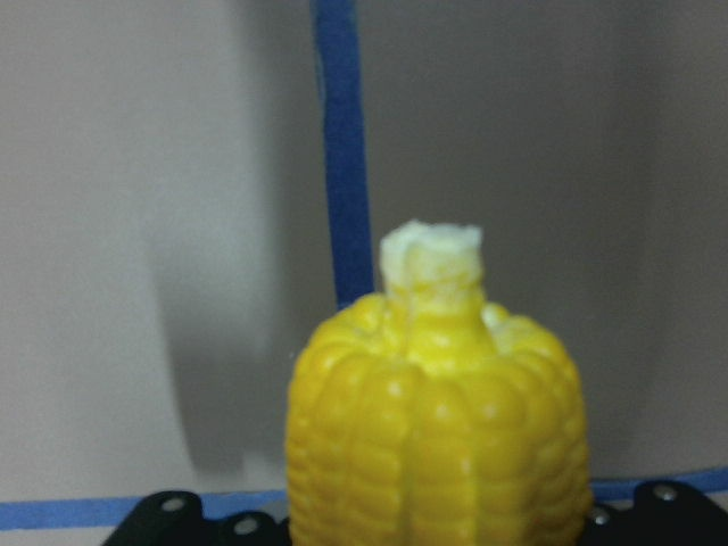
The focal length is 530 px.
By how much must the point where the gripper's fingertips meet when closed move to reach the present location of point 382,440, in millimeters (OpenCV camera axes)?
(-10, -29, -70)

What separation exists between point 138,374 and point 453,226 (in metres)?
0.093

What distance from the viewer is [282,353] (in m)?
0.142

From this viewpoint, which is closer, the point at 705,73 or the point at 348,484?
the point at 348,484

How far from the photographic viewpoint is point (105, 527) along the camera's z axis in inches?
6.22

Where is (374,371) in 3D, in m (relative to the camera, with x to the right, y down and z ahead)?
(0.001, 0.018, 0.096)

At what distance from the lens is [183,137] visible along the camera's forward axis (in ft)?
0.414

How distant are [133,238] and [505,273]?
0.311ft

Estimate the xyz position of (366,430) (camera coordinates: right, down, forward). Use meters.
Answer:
(0.000, 0.027, 0.091)

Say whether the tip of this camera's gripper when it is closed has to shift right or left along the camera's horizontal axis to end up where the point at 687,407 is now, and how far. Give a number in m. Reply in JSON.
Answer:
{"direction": "right", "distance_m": 0.077}

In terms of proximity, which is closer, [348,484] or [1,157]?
[348,484]

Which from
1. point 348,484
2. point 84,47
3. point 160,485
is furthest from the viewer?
point 160,485

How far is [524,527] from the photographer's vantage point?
0.091 metres

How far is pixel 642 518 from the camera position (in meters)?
0.103

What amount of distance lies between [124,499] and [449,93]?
14.5 centimetres

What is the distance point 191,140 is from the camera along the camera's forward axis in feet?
0.415

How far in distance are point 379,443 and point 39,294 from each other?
10.2cm

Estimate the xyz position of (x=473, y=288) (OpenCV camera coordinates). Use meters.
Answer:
(0.020, 0.003, 0.100)

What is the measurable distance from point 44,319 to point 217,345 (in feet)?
0.150

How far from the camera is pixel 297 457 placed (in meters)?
0.101

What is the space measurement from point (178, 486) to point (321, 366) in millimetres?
82

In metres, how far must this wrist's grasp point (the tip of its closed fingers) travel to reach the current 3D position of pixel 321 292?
0.063

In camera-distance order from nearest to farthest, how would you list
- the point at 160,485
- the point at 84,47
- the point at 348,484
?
the point at 348,484
the point at 84,47
the point at 160,485

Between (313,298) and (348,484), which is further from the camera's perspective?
(313,298)

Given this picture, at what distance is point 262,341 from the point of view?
14.1 centimetres

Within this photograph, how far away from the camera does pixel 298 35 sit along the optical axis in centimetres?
12.0
